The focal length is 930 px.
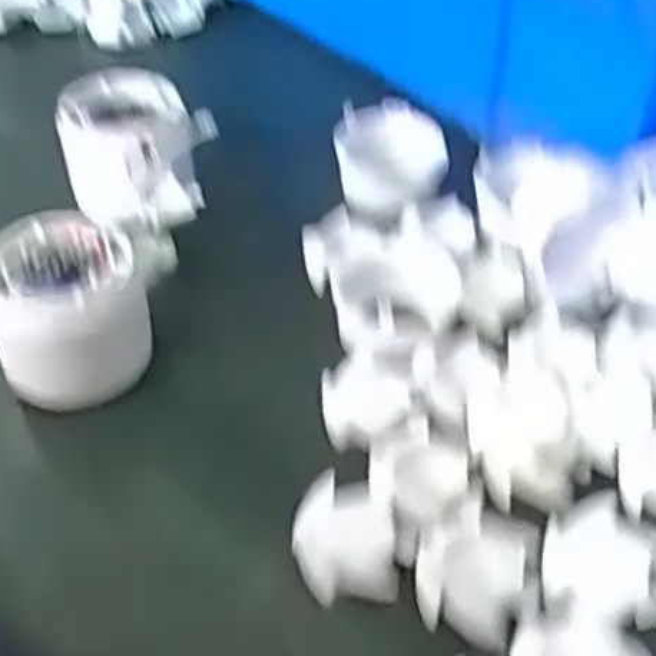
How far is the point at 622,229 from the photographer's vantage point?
1.303 ft

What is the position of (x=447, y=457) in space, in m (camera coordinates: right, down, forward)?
(0.044, 0.048, 0.341)

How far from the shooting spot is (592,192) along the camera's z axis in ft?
1.311

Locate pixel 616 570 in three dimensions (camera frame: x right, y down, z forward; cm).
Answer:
(9.7, 8.1, 30.8)

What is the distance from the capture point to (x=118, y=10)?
56.9 centimetres

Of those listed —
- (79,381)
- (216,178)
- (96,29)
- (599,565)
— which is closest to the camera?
(599,565)

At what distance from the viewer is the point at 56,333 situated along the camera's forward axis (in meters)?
0.330

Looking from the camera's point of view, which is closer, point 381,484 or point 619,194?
point 381,484

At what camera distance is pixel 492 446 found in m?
0.343

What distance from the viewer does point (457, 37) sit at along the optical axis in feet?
3.006

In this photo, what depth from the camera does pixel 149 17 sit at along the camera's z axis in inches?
22.43

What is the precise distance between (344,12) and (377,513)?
0.612 metres

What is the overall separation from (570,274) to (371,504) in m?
0.145

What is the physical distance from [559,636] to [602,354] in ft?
0.425

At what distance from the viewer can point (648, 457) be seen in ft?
1.122

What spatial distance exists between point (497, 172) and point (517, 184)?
0.89 inches

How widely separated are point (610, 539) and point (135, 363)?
0.184 meters

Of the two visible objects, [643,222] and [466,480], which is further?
[643,222]

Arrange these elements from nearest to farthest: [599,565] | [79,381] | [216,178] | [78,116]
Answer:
1. [599,565]
2. [79,381]
3. [78,116]
4. [216,178]

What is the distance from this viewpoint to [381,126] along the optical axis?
0.478 meters

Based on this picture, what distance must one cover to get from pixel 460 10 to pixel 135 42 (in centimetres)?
39.8

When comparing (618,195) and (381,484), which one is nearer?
(381,484)

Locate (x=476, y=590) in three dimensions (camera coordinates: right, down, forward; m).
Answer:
(0.049, 0.087, 0.306)
